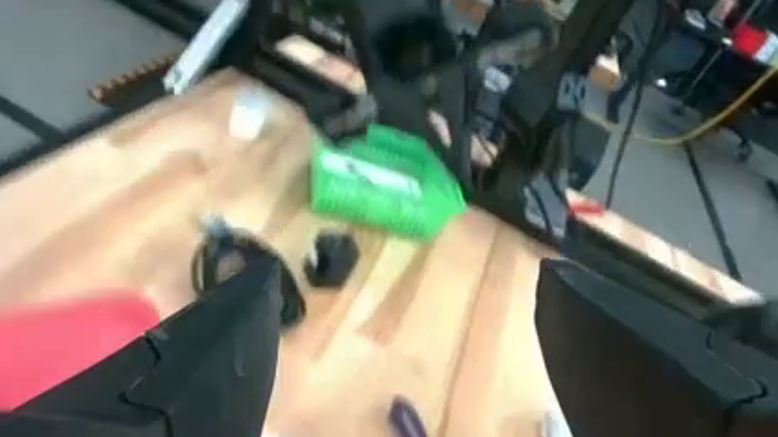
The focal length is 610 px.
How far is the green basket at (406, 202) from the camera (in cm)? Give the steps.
Actual span ≈ 15.5 cm
Edge pixels: (314, 159), (464, 200)
Span in the image = √((464 - 314)² + (200 - 159)²) = 156 px
Depth = focal length · actual span / span in the image = 610 · 15.5 / 156 = 60.6 cm
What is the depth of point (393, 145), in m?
0.650
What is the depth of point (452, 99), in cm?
41.9
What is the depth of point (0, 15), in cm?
221.4
